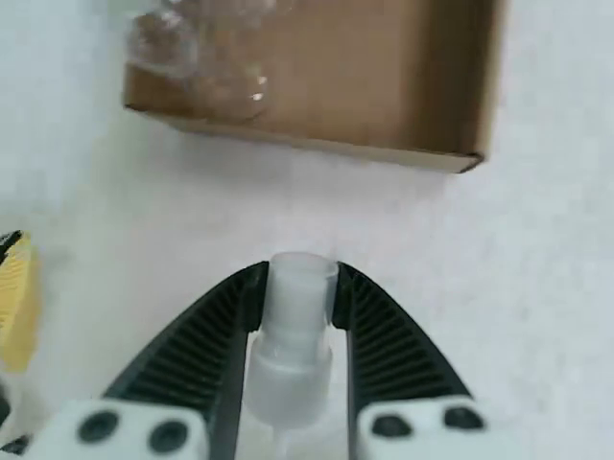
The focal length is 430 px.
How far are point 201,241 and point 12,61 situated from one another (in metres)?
0.173

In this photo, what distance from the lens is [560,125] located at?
0.216 metres

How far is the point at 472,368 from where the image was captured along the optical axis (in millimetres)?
221

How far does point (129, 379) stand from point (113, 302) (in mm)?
195

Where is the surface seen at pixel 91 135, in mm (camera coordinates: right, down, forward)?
(-138, -58, 264)

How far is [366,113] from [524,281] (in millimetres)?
117

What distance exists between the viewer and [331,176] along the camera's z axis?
0.773 feet

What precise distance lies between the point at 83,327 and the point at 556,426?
26.7 centimetres

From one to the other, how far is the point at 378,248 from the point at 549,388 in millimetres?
108

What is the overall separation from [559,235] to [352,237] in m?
0.103

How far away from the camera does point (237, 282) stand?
0.126 meters

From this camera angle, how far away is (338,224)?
235mm

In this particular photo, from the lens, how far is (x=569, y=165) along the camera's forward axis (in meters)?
0.215

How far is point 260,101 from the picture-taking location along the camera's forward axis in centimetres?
23.6

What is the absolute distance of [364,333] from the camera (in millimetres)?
106

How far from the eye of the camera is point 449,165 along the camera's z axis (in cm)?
20.2

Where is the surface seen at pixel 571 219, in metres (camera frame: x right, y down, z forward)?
(0.125, -0.005, 0.214)

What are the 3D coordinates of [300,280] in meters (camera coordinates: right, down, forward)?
(-0.005, 0.014, 0.124)
